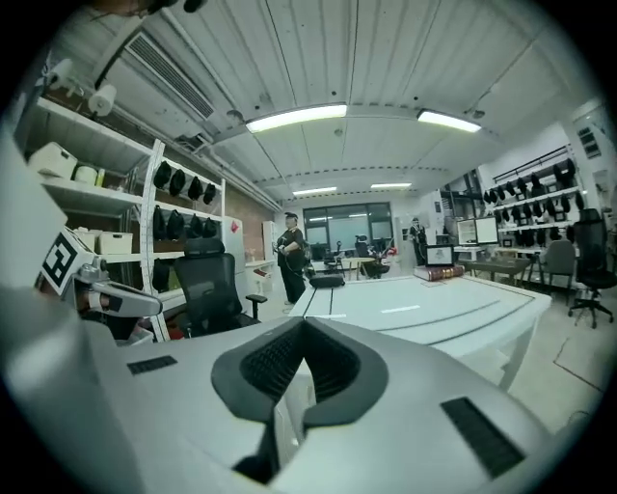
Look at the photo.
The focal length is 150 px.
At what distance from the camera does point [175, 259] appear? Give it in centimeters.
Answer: 98.6 centimeters
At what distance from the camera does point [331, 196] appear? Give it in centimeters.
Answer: 448.8 centimeters
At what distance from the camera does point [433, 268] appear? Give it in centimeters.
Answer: 58.5 centimeters
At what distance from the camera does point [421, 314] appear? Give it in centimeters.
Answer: 31.0 centimeters
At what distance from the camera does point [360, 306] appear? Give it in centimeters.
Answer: 43.2 centimeters
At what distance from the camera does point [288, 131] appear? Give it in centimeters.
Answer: 204.2 centimeters
